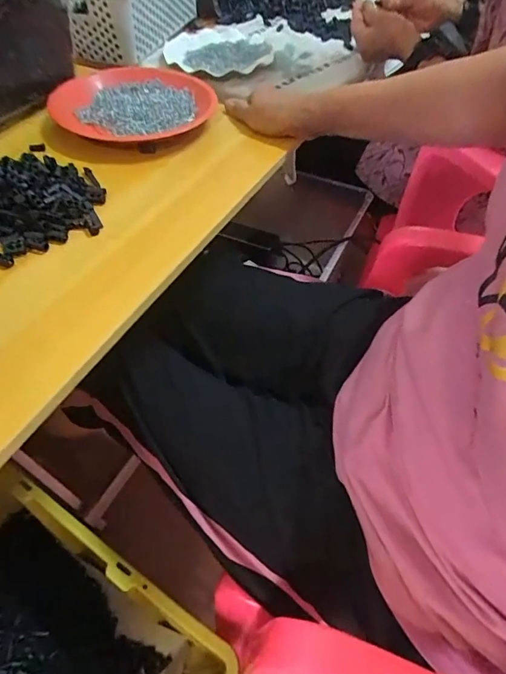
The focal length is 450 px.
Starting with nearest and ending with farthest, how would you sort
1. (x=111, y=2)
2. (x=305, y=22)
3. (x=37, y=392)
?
(x=37, y=392) → (x=111, y=2) → (x=305, y=22)

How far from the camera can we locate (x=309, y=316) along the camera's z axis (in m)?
0.51

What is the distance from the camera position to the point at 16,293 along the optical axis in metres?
0.36

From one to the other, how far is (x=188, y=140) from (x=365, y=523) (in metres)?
0.43

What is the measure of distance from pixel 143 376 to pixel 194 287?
0.394ft

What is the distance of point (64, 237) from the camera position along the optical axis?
0.41 m

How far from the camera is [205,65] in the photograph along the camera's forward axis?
73.3cm

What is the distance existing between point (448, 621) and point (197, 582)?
21.37 inches

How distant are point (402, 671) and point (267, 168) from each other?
457 millimetres

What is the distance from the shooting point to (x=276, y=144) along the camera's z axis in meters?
0.54

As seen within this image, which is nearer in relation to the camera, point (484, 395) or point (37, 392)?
point (484, 395)

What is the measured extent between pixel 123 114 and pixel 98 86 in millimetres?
78

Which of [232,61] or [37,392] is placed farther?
[232,61]

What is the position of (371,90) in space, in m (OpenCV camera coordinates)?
(0.122, -0.253, 0.457)

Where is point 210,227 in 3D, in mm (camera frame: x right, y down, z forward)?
(-41, -107, 434)

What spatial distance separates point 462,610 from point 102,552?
0.38m

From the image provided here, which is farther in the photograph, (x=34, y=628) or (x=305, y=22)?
(x=305, y=22)

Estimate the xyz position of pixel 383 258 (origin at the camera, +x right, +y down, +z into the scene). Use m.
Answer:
(0.155, -0.093, 0.531)

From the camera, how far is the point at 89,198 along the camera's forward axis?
1.457 ft

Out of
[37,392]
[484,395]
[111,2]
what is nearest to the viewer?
[484,395]

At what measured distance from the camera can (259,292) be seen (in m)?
0.53

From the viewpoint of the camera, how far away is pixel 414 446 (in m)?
0.29

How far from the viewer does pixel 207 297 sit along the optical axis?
1.704ft
